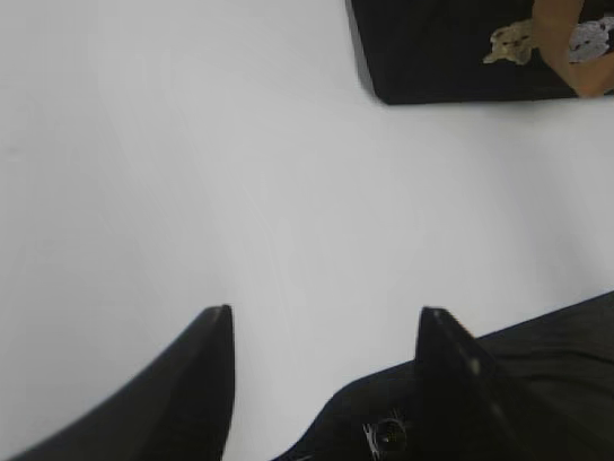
- what is distance of the bag located at <452, 25> to the camera
Round it.
- 29cm
- what is distance of pixel <10, 165> to the camera
Round it.
- 33cm
- what is distance of pixel <270, 136> to the camera
Round it.
- 35cm
- what is distance of pixel <256, 223> to the camera
Round it.
- 34cm
- what is distance of pixel <433, 52> to the camera
Round it.
- 31cm
- what is distance of pixel <202, 319> to the camera
Round it.
- 11cm
- Determine the distance from pixel <202, 319> to pixel <433, 52>. Round it.
- 25cm
